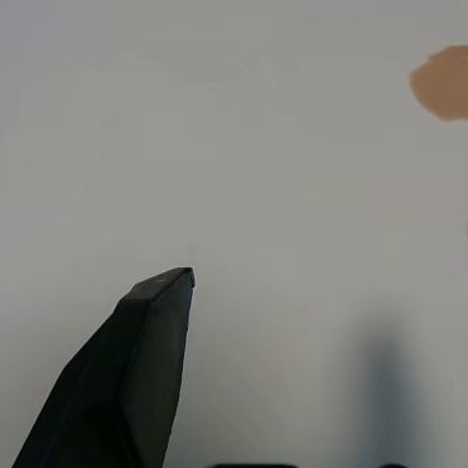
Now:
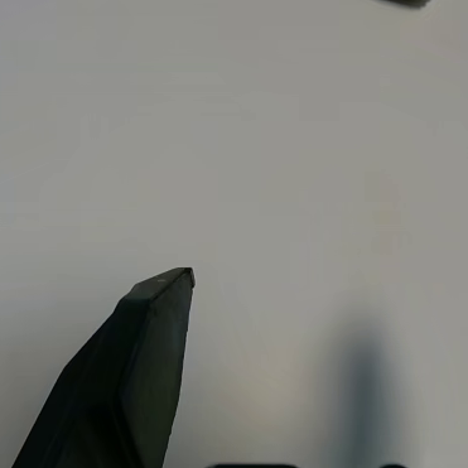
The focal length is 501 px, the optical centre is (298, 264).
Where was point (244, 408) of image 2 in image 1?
[362, 376]
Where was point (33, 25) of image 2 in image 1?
[210, 12]
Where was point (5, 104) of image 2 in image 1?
[180, 76]
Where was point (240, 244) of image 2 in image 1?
[374, 225]
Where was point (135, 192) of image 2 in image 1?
[283, 165]
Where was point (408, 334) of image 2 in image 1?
out of view
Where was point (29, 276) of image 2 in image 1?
[184, 225]
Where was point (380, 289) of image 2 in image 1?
out of view
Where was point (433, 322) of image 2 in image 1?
out of view
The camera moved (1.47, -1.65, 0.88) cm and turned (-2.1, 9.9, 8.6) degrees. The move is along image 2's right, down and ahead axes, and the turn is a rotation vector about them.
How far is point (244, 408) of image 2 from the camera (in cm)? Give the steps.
Same point in image 1: (362, 376)
Lens distortion: small
Corrected for the turn = (362, 376) rotated by (2.1, -9.9, -8.6) degrees = (290, 352)
Disparity in y = 352 - 408 = -56 px
Pixels from centre = 352 - 264 = 88 px
Depth = (focal length * move down - pixels from centre * move ahead) / disparity = (501 * (-1.65) - 88 * 0.88) / (-56) = (-826.65 - 77.44) / (-56) = -904.09 / (-56) = 16.1 cm
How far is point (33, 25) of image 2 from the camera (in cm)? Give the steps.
Same point in image 1: (210, 12)
Lens distortion: small
Corrected for the turn = (210, 12) rotated by (2.1, -9.9, -8.6) degrees = (73, -2)
Disparity in x = 73 - 33 = 40 px
Pixels from centre = 73 - 298 = -225 px
Depth = (focal length * move right - pixels from centre * move ahead) / disparity = (501 * 1.47 - (-225) * 0.88) / 40 = (736.47 - (-198)) / 40 = 934.47 / 40 = 23.4 cm
